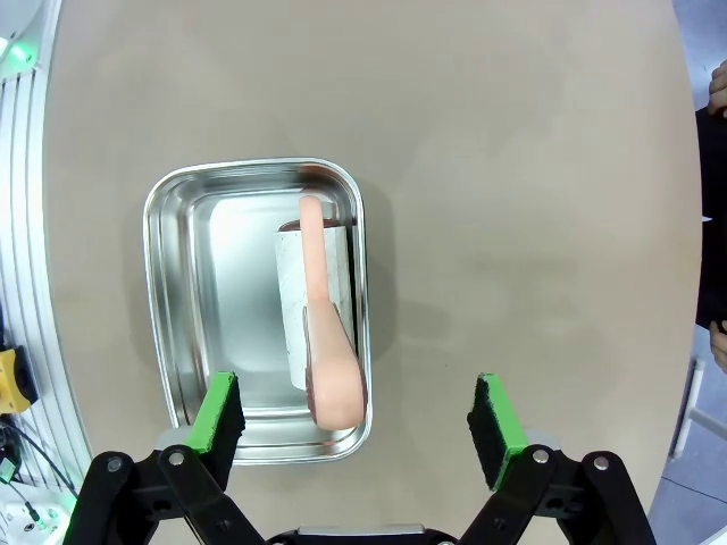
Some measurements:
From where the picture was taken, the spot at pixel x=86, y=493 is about 7 centimeters away.
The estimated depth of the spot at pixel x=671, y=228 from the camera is 31 centimeters.
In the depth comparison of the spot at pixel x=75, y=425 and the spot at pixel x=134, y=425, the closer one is the spot at pixel x=134, y=425.
